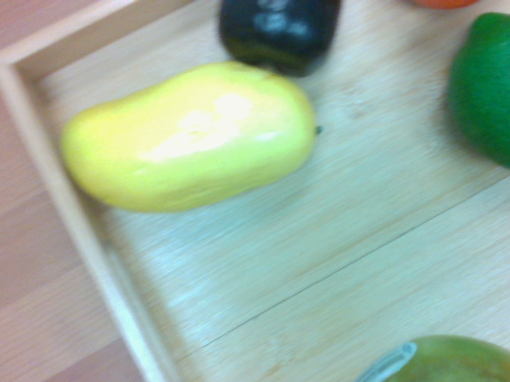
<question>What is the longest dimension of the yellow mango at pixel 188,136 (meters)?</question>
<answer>0.113 m.</answer>
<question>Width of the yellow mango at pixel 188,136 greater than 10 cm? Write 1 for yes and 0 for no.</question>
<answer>0</answer>
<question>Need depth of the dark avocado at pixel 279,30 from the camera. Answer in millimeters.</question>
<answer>249 mm.</answer>
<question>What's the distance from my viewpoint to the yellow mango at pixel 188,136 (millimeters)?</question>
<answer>245 mm.</answer>
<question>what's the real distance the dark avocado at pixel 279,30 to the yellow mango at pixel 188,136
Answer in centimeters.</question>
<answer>6.0 cm.</answer>
